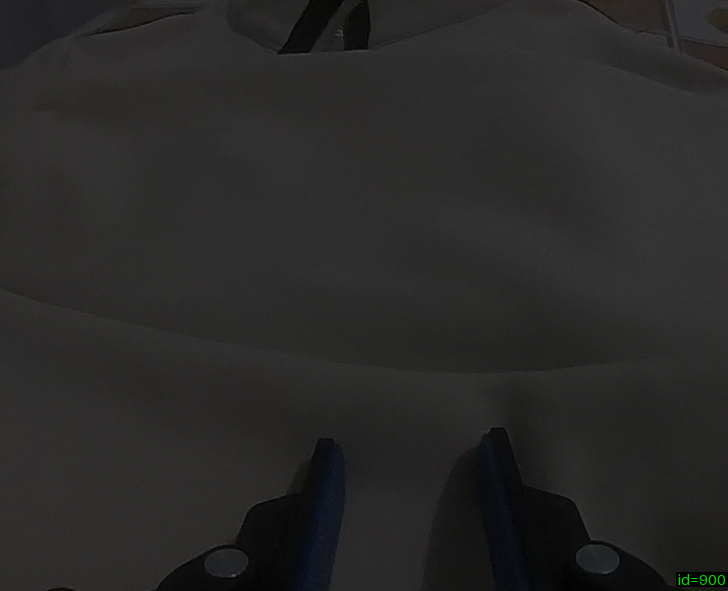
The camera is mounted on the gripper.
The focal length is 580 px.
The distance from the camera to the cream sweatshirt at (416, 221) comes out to 166 mm.
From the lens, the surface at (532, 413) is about 118 mm away.
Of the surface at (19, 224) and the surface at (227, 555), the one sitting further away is the surface at (19, 224).
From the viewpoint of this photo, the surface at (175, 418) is 135 mm away.
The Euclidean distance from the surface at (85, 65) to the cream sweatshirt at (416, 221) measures 256 mm.
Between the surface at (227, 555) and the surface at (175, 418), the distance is 62 mm.
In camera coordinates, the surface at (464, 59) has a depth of 212 mm.
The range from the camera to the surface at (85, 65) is 299 mm.
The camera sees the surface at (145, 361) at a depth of 145 mm.
